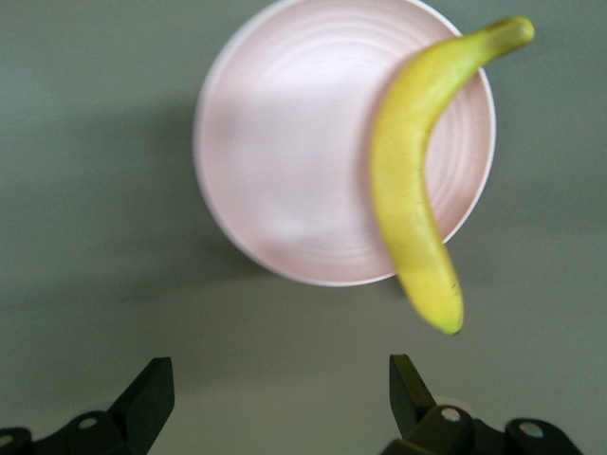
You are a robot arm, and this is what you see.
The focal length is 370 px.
**Question:** Estimate how far the banana at pixel (410, 181) lies from point (219, 397) in the physical scene. Tell me briefly.
**Answer:** It comes to 27.6 centimetres.

**Question:** Estimate how far point (380, 244) lies from the pink plate at pixel (285, 161) in the physical scene. Tell me briefly.
**Answer:** It comes to 9.7 centimetres.

**Question:** Estimate how far point (326, 352) lies from point (84, 46) in the physical scene. Tell me briefly.
**Answer:** It comes to 30.4 centimetres.

**Question:** Estimate how far point (53, 186) lies from point (269, 261) in the physical scene. Tell me briefly.
**Answer:** It comes to 17.5 centimetres.

**Question:** From the camera's point of view, which is nearer: the banana at pixel (410, 181) or point (380, 244)? Tell me briefly.
**Answer:** The banana at pixel (410, 181).

**Question:** Is point (269, 261) nearer than 40 centimetres to the camera or not? True or false?
**Answer:** true

**Question:** At what distance from the camera does point (53, 186) appear? Tell me briefly.
**Answer:** 27.8 centimetres or so.

